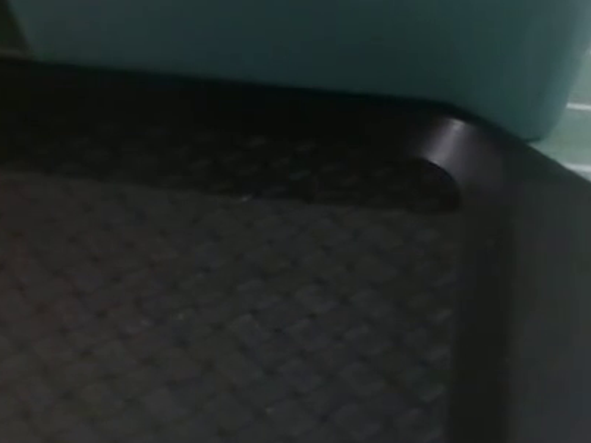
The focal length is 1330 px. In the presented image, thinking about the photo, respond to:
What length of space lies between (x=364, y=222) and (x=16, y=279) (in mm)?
91

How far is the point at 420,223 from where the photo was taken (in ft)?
1.194

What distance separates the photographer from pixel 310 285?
0.342m

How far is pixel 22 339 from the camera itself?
326mm

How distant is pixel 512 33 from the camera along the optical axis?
0.373 m

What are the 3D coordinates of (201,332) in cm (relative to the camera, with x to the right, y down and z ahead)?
(-2.3, 2.7, 32.8)

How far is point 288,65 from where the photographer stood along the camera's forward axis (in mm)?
399

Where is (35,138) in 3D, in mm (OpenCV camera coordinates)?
(-72, -23, 390)

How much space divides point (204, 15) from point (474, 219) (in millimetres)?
97

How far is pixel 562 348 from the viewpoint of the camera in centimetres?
28.0

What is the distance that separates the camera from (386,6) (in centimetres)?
37.3

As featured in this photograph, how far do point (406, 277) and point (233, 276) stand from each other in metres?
0.044

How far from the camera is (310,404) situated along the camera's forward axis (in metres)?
0.307

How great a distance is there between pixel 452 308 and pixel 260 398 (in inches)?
2.26

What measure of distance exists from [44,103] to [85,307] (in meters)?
0.084

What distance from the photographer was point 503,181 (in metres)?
0.347

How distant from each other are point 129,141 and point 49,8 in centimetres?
4.4

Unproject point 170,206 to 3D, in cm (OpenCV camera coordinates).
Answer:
(-3.3, -0.4, 37.0)

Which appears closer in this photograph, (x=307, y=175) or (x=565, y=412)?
(x=565, y=412)
